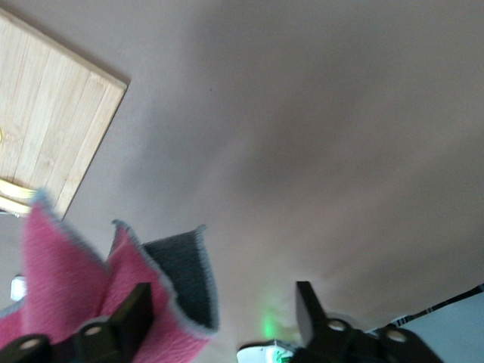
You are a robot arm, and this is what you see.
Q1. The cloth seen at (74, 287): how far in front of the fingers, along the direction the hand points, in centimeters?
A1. 1.0

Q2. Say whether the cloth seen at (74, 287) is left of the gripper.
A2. Yes

